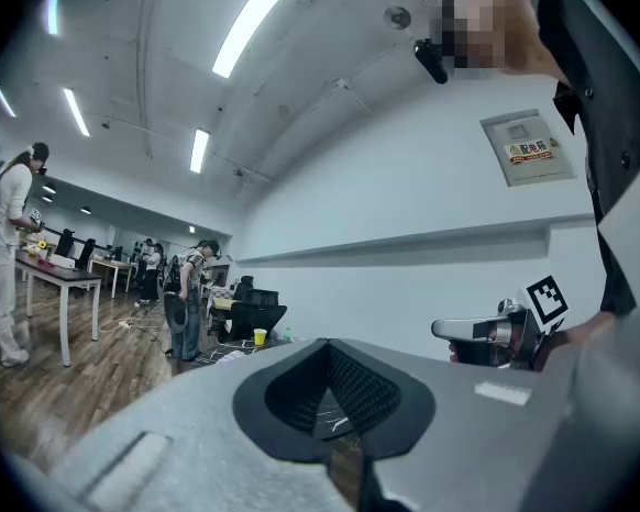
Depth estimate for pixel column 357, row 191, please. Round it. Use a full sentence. From where the picture was taken, pixel column 357, row 191 is about 56in away.
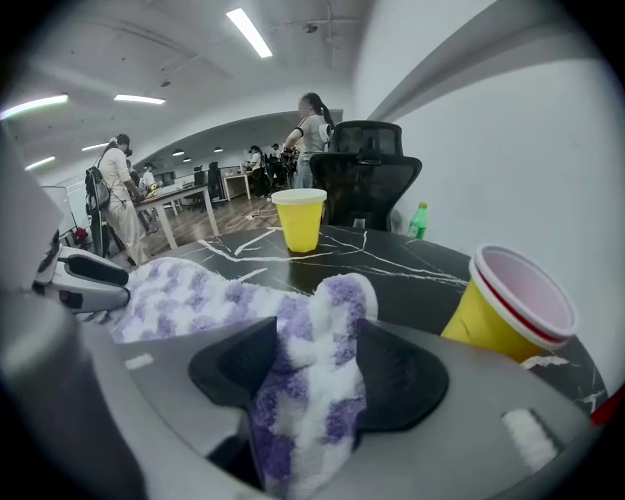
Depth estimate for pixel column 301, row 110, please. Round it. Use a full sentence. From where the picture was taken, pixel column 301, row 110 is about 43in away.
